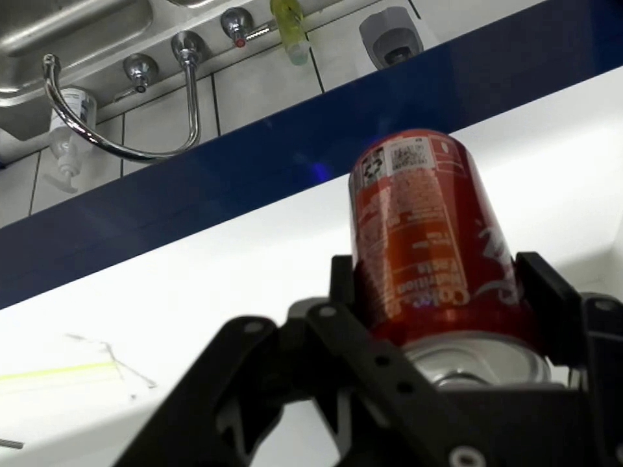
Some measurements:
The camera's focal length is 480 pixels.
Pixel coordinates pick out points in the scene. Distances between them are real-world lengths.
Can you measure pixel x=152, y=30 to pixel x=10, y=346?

665mm

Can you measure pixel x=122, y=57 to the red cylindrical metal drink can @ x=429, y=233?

877mm

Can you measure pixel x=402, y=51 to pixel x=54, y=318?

523mm

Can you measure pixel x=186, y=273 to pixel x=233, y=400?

240mm

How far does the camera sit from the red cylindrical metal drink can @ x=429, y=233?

145mm

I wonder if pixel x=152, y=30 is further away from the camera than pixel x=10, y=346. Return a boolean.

True

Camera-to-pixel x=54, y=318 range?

340mm

